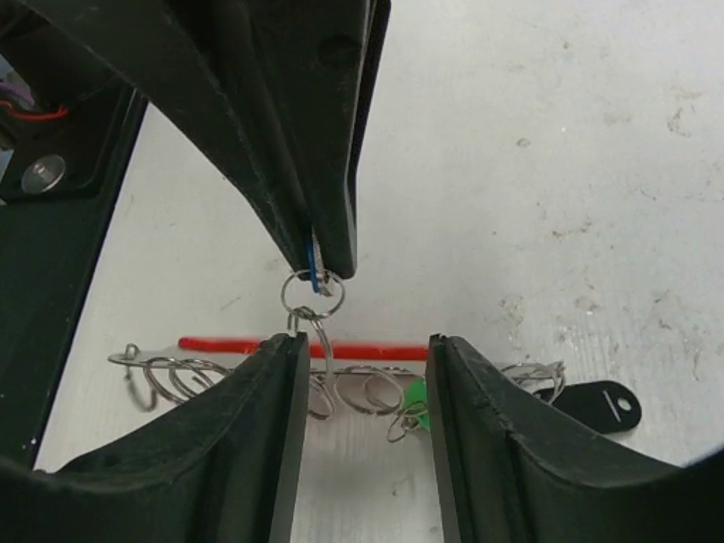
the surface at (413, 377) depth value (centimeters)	27
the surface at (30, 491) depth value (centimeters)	4
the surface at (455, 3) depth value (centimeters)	39
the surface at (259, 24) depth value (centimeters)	10
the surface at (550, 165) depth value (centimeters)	31
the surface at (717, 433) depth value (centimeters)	23
